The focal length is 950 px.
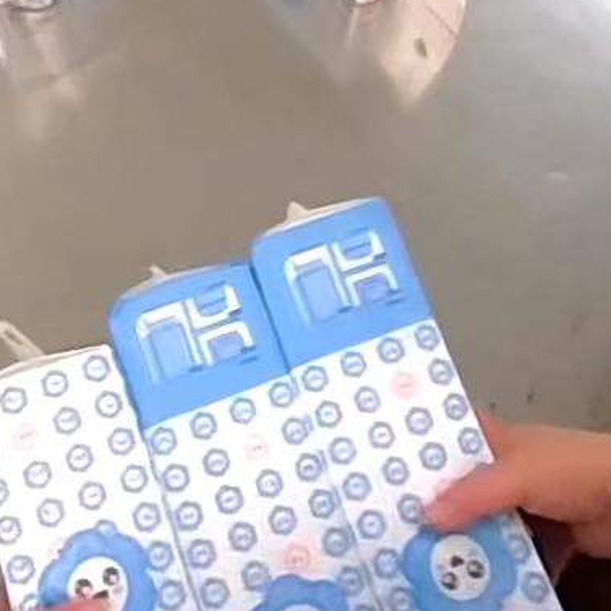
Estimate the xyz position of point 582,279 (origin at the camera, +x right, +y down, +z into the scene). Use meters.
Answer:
(0.215, -0.022, 0.755)

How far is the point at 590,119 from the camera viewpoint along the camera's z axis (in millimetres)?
797

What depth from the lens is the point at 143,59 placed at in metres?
0.904

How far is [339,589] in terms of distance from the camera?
0.514 m

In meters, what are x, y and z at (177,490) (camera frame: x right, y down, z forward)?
(-0.068, 0.096, 0.518)

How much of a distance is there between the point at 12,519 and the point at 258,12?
58.5 centimetres

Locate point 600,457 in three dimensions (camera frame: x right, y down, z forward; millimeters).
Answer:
(156, 79, 525)

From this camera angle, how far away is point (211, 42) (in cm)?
90.9

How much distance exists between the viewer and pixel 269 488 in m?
0.522

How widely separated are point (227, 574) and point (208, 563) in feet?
0.038

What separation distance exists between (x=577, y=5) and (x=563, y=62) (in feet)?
0.263

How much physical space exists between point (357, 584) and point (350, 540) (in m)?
0.021

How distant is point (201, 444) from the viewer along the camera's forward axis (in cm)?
52.6

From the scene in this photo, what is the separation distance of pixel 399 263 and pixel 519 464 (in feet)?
0.415

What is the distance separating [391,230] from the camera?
0.558m

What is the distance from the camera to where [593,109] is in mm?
798

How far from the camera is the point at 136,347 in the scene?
0.529 metres
